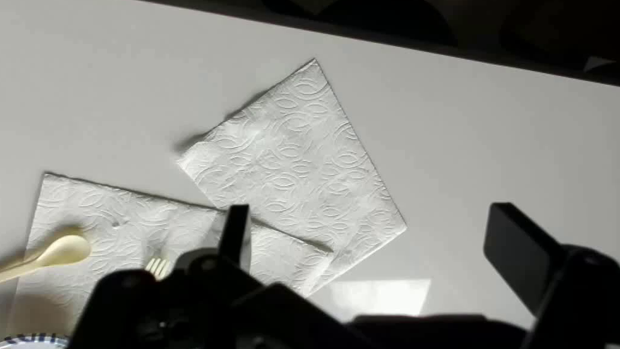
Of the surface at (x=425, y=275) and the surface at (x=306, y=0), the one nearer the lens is the surface at (x=425, y=275).
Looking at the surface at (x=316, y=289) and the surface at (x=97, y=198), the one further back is the surface at (x=316, y=289).
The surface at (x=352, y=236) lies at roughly 58.7 centimeters from the camera.
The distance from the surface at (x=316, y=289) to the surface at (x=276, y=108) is 27.1 centimeters.
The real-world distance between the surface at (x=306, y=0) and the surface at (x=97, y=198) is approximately 93.3 centimeters.
